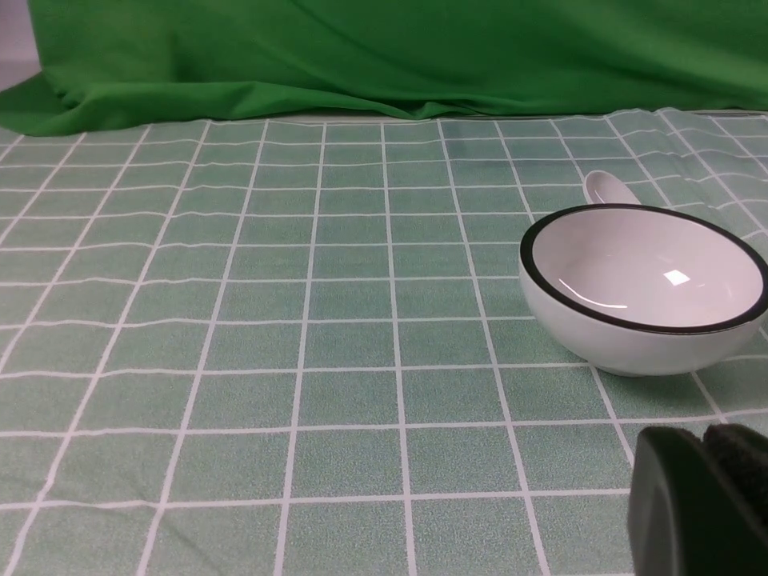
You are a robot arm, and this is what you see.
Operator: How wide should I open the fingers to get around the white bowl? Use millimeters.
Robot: around 105 mm
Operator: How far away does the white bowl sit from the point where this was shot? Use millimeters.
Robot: around 364 mm
